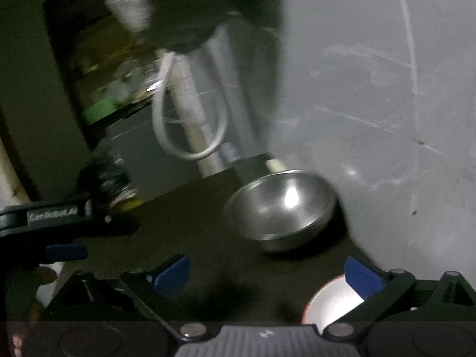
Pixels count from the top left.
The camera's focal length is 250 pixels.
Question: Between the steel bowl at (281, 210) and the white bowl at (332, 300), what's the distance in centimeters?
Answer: 15.1 centimeters

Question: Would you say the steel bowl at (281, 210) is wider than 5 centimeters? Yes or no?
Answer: yes

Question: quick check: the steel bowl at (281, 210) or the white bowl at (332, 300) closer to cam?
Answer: the white bowl

